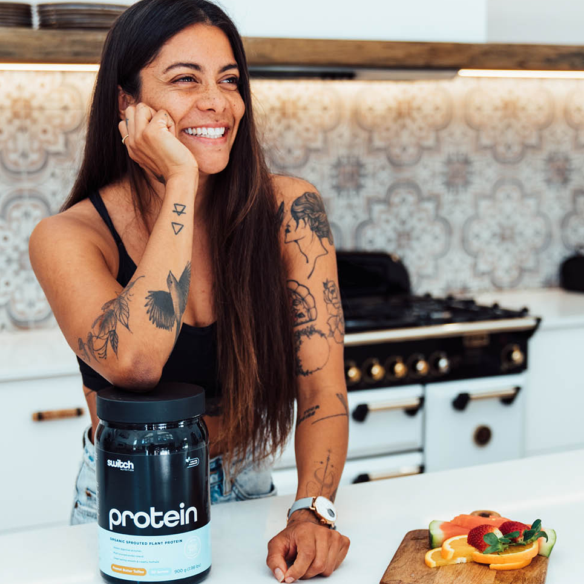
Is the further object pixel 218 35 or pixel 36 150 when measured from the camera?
pixel 36 150

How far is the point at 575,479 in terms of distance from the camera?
1.25 m

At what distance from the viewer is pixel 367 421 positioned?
2.43 m

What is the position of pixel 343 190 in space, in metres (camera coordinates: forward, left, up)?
(3.05, -0.19, 0.38)

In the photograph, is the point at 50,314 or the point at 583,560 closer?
the point at 583,560

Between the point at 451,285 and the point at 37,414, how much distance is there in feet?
5.69

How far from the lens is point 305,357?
4.42 feet

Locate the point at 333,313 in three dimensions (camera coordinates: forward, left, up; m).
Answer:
(1.38, -0.07, -0.04)

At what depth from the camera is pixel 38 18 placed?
8.11 ft

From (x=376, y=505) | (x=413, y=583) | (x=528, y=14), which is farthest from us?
(x=528, y=14)

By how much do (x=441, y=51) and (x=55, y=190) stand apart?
4.32 ft

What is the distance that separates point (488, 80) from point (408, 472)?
158 cm

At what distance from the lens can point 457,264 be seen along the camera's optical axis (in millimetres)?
3245

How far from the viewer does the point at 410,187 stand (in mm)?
3144

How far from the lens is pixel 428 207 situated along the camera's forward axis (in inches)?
125

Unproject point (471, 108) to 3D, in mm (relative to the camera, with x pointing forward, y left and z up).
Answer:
(3190, -694, 708)

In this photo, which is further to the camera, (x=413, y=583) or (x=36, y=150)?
(x=36, y=150)

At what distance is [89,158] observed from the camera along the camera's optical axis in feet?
4.44

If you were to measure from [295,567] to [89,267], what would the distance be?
1.64 feet

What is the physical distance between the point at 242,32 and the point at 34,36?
585 millimetres

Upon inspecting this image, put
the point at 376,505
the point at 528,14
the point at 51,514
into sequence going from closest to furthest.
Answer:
the point at 376,505 < the point at 51,514 < the point at 528,14

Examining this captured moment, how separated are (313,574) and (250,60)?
1.76 meters

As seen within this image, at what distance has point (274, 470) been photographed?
2362 millimetres
